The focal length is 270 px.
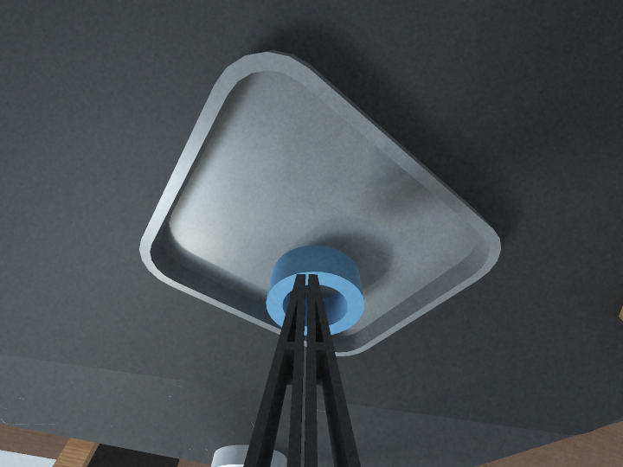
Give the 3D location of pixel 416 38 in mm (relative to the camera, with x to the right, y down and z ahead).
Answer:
(34, -63, 88)

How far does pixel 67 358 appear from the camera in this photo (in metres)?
0.210

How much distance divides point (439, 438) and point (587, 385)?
145mm

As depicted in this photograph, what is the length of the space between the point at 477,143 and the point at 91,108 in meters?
0.149

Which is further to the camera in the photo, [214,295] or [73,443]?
[73,443]

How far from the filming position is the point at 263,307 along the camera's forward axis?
0.161 metres

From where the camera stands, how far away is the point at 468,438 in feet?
0.931

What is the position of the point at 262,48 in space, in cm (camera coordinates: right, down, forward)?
(-1.6, -6.2, 9.1)

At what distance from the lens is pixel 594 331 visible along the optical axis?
0.173 m

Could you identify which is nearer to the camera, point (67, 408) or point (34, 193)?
point (34, 193)

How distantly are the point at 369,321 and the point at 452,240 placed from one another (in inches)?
2.80

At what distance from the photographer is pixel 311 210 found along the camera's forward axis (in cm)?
12.3

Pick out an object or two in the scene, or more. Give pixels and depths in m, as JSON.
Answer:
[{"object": "tray", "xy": [309, 195], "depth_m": 0.119}]

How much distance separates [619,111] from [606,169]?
0.96 inches

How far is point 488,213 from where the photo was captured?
0.410 feet

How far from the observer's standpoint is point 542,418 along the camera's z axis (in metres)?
0.249

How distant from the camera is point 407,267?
142mm

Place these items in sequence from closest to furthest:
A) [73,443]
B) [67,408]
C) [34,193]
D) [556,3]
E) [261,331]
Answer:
1. [556,3]
2. [34,193]
3. [261,331]
4. [67,408]
5. [73,443]
